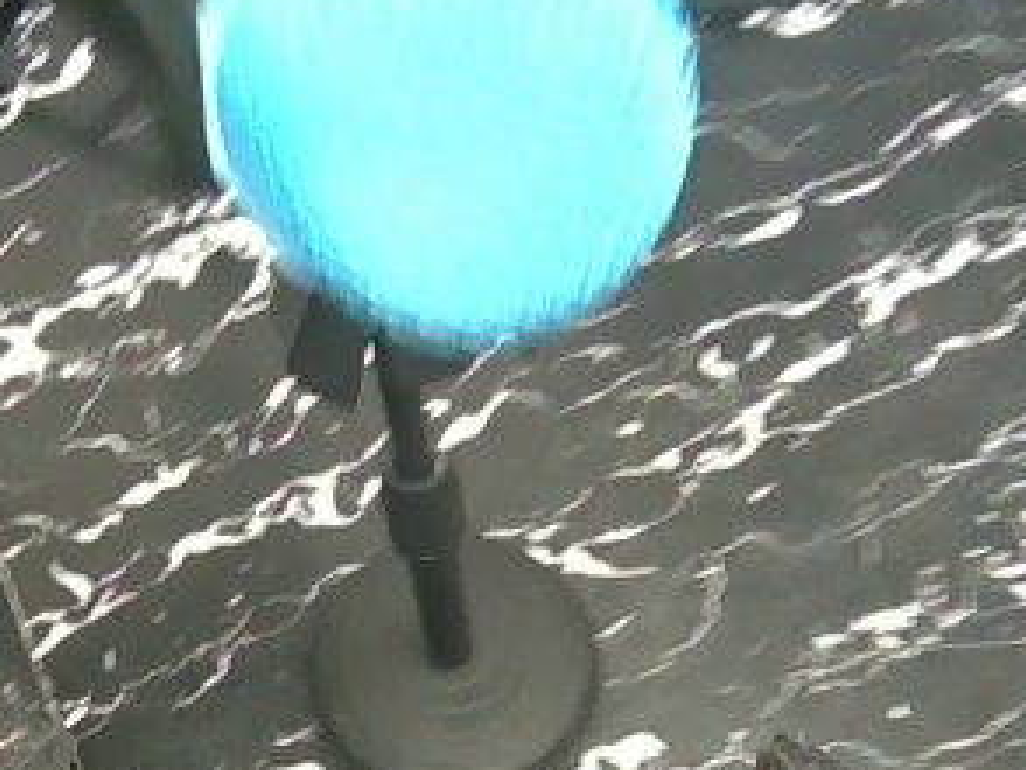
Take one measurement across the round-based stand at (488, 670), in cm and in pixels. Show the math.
Physical size ≈ 10.9 cm
Edges: (313, 670), (597, 670)
Size in pixels = 597 - 313 = 284 px
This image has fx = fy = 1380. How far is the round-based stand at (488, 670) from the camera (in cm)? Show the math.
Distance = focal length · physical size / size in pixels = 1380 · 10.9 / 284 = 53.0 cm
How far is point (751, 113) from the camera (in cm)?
63.3
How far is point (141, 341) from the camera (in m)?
0.603
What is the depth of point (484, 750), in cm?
50.3
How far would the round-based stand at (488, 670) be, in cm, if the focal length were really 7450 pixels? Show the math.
Distance = focal length · physical size / size in pixels = 7450 · 10.9 / 284 = 285.9 cm
